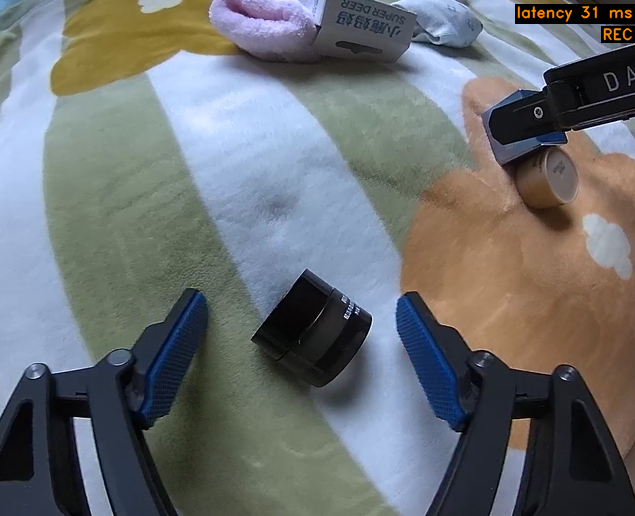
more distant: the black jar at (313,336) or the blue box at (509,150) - The blue box
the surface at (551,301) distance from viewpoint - 5.1 in
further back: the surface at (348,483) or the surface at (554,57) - The surface at (554,57)
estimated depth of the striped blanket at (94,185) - 4.5 in
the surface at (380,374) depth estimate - 4.9 in
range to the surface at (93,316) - 3.9 in
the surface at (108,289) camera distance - 4.1 in
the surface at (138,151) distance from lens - 5.0 in
